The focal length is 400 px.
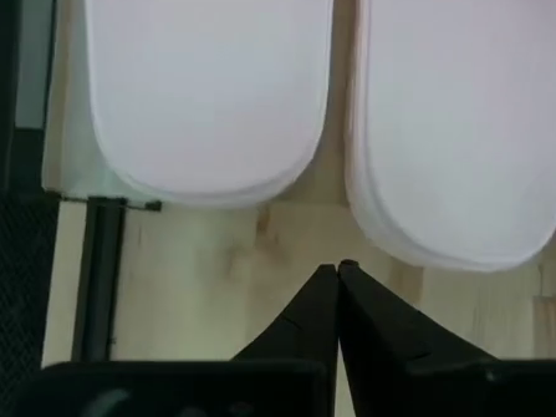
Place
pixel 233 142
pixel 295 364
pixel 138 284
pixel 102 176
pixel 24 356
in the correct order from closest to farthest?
pixel 295 364, pixel 233 142, pixel 102 176, pixel 138 284, pixel 24 356

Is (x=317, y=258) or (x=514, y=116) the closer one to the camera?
(x=514, y=116)

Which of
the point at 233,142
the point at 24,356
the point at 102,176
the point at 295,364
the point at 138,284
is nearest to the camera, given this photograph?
the point at 295,364

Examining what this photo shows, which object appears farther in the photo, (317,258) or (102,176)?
(317,258)

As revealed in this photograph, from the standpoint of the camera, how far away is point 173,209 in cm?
30.2

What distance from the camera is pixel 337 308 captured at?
79 millimetres

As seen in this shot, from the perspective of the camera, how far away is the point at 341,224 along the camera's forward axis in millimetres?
308

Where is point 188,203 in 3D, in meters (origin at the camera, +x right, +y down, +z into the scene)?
(-0.027, -0.001, 0.126)

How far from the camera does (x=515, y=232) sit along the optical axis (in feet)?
0.42

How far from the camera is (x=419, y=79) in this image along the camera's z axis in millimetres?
128

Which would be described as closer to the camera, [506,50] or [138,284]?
[506,50]

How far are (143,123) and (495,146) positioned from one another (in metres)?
0.11

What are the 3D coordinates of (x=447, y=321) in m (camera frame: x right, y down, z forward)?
(0.133, 0.089, 0.310)

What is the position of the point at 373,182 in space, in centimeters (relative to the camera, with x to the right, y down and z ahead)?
(3.1, -0.8, 12.7)

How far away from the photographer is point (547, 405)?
34 millimetres

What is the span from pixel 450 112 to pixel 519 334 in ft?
0.87

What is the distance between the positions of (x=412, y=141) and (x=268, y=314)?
0.21 metres

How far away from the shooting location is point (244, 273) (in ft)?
1.00

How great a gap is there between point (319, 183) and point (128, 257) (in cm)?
20.2

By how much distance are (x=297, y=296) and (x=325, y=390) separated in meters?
0.04

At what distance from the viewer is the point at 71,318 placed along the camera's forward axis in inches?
11.57

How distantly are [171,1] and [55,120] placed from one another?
5.4 centimetres

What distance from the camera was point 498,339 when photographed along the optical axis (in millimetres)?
311
